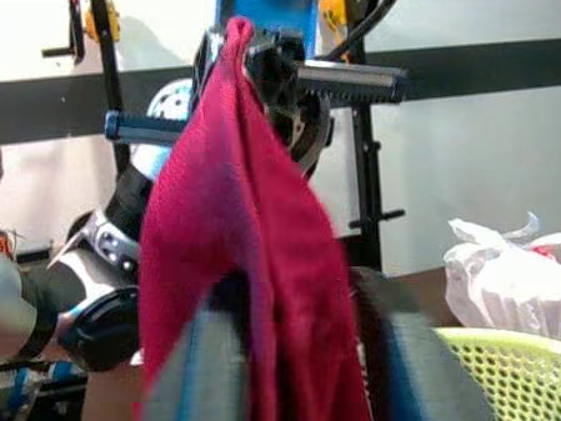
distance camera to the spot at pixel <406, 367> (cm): 7.1
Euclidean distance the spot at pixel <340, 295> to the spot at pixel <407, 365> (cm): 2.0
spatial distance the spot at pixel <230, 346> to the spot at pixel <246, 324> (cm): 0.5
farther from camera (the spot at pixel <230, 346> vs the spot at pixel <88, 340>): spot at pixel <88, 340>
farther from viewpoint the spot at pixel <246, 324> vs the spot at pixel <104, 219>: spot at pixel <104, 219>
